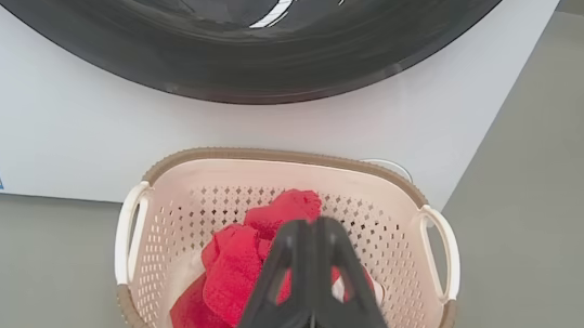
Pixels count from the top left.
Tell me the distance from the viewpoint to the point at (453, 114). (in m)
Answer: Approximately 0.557 m.
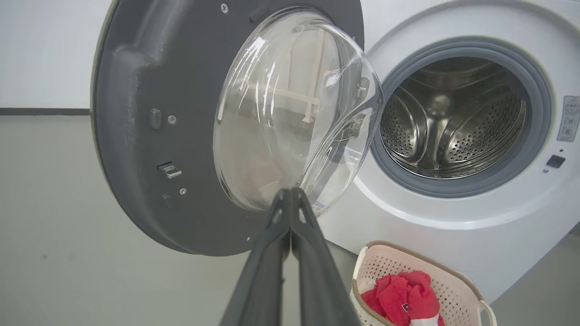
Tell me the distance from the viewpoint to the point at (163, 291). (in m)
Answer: Approximately 0.570 m.
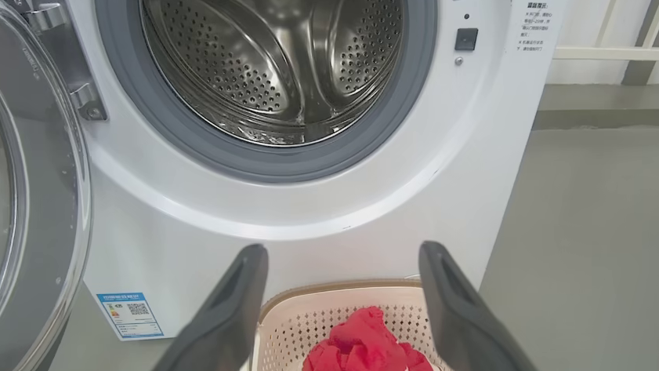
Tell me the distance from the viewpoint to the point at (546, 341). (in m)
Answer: Approximately 0.625 m.
